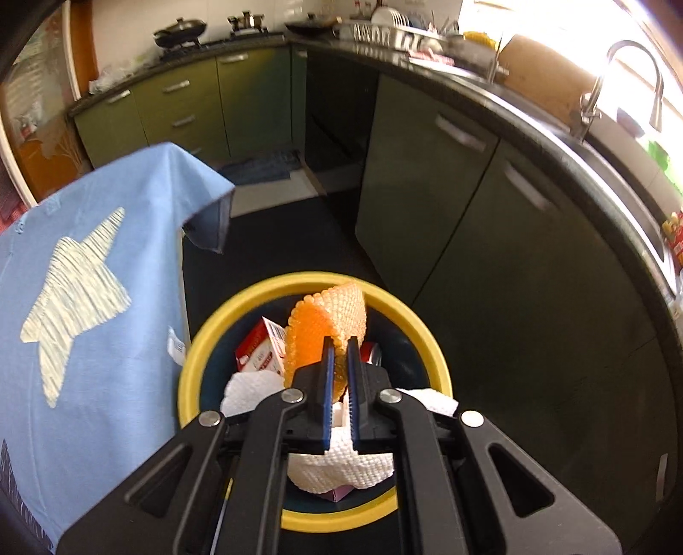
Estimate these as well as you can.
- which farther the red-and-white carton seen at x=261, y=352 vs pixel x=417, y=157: pixel x=417, y=157
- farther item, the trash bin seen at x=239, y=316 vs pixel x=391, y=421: trash bin seen at x=239, y=316
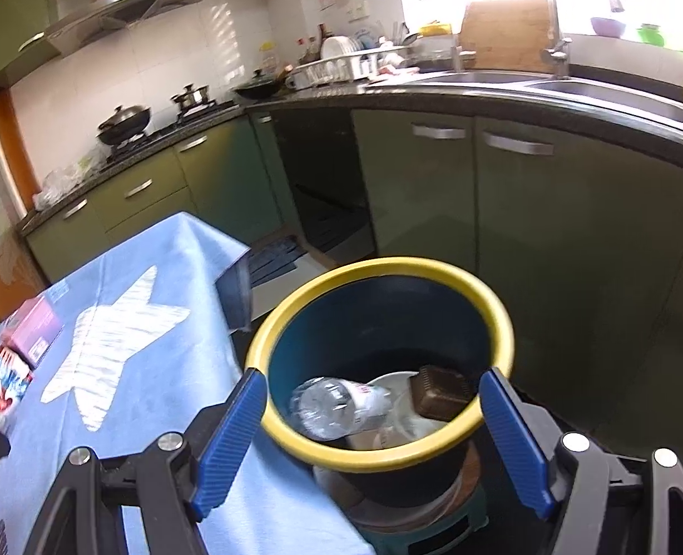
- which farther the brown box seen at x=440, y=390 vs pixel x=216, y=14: pixel x=216, y=14
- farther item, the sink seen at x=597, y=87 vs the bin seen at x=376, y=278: sink
